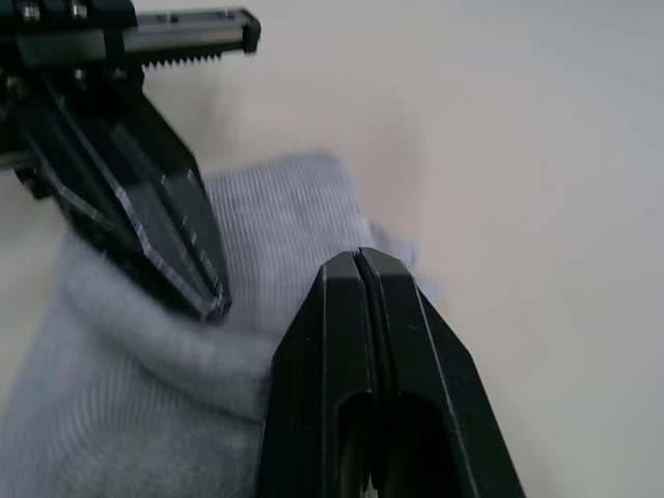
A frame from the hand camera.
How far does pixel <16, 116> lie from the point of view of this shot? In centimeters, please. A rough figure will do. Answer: 10 centimeters from the camera.
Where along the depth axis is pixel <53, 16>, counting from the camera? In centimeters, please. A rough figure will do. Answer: 11 centimeters from the camera.
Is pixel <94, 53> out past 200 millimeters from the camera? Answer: No
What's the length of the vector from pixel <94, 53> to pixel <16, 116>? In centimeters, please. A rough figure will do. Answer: approx 3 centimeters
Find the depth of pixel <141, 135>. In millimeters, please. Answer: I'd say 110 millimeters.
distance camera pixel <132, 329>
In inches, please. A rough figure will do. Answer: Its depth is about 3 inches.
